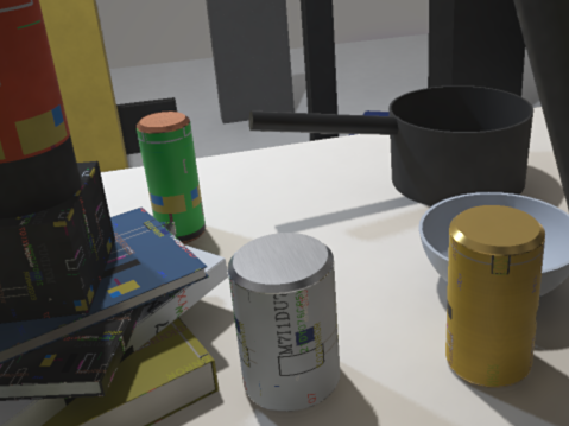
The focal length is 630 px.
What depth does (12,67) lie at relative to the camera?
407 mm

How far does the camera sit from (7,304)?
46.3 centimetres

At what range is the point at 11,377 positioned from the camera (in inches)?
17.16

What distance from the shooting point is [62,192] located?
459 millimetres

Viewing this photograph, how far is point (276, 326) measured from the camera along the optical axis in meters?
0.428

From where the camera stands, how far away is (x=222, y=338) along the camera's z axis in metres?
0.548

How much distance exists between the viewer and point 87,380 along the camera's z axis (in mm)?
426

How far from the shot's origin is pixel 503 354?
0.446m

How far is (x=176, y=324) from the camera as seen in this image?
20.57 inches
